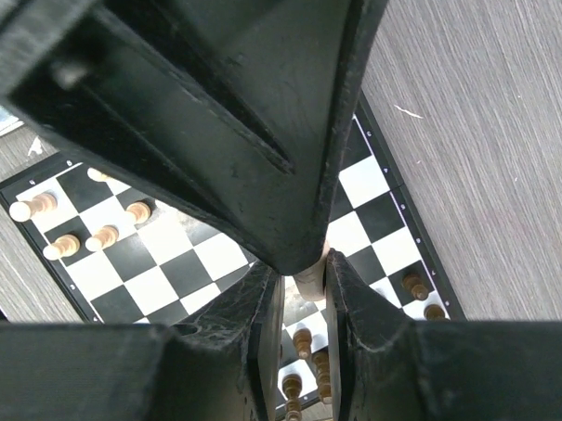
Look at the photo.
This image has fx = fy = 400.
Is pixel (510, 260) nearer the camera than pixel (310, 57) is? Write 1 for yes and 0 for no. 0
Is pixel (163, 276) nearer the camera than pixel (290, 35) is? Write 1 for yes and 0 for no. 0
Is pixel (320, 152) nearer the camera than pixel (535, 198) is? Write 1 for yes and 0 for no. 1
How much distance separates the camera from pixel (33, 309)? It's about 349 mm away.
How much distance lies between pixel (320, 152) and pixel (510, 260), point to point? They're about 326 mm apart.
